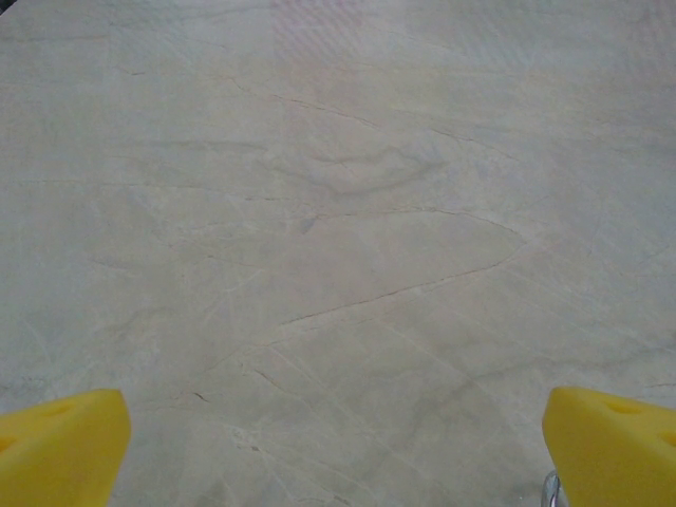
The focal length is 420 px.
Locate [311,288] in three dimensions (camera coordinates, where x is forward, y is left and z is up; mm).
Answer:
(176, 9, -14)

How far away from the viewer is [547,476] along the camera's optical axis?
13.4 centimetres

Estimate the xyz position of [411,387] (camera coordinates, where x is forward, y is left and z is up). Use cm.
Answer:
(15.2, -2.9, -4.8)

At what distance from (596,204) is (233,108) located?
0.688 feet

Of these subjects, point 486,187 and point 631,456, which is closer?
point 631,456

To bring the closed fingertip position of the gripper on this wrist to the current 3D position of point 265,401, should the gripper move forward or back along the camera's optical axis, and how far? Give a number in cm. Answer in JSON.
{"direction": "forward", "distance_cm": 5.5}

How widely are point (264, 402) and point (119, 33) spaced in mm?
307

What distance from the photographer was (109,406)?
0.087 meters

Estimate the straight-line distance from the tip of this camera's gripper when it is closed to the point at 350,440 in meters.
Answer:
0.056

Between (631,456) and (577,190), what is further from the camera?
(577,190)

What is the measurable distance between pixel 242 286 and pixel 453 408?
0.315 ft

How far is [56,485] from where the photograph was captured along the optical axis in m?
0.071

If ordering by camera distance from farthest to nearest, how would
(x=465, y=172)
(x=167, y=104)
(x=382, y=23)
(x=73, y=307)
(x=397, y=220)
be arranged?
(x=382, y=23) > (x=167, y=104) > (x=465, y=172) > (x=397, y=220) > (x=73, y=307)

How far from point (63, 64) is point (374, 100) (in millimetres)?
216

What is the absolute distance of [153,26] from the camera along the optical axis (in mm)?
317

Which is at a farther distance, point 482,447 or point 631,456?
point 482,447

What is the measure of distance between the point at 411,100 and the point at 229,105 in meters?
0.114

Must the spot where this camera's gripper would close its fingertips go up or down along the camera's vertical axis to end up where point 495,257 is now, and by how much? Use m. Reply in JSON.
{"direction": "up", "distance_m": 0.034}

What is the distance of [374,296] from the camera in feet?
0.573

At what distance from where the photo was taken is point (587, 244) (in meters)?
0.193

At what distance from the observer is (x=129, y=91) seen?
264 mm

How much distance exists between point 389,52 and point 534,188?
0.153 metres

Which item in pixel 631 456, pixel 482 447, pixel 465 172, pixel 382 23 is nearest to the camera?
pixel 631 456

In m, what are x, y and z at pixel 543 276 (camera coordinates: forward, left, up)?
(0.182, -0.093, -0.009)

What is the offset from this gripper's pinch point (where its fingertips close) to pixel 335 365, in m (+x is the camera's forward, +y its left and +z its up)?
(0.063, -0.001, -0.007)

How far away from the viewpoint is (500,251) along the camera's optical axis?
0.622ft

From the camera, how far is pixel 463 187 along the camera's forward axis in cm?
21.4
